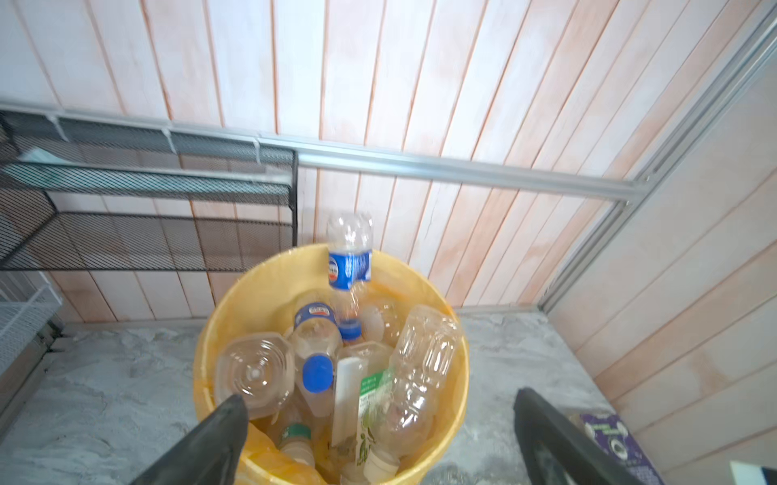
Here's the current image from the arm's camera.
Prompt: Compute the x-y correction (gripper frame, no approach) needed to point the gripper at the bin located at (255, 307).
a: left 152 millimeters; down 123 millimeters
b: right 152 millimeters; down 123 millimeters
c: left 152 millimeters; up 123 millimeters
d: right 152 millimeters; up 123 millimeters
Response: a

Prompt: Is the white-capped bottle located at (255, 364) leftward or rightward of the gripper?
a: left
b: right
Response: a

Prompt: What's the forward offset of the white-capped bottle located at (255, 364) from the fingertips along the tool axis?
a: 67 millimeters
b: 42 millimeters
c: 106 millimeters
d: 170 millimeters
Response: c

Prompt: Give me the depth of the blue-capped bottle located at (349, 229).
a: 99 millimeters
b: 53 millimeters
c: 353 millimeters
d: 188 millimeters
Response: c

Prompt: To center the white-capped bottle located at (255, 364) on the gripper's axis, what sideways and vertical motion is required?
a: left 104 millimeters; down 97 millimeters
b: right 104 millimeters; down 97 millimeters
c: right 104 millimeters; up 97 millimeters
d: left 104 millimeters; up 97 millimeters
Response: a

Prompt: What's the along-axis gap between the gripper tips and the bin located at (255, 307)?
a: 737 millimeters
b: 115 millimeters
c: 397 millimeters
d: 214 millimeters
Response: d

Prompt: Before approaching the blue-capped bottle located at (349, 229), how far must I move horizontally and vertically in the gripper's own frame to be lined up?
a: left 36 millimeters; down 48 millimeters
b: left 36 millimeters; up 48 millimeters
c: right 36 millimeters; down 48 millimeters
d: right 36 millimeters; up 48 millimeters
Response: a

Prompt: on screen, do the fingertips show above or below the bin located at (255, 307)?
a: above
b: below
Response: b

